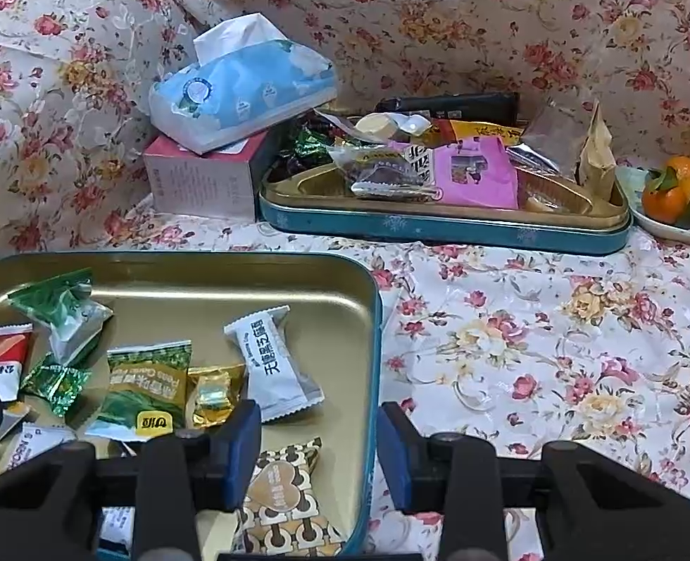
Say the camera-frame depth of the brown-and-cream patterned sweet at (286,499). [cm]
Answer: ~21.1 centimetres
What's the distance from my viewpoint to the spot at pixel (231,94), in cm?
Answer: ~40.1 centimetres
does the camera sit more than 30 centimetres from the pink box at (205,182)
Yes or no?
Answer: Yes
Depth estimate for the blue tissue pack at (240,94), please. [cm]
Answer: ~40.6 centimetres
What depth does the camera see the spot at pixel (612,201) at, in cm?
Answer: ~40.1 centimetres
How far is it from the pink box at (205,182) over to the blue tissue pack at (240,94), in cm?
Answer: ~7.9 centimetres
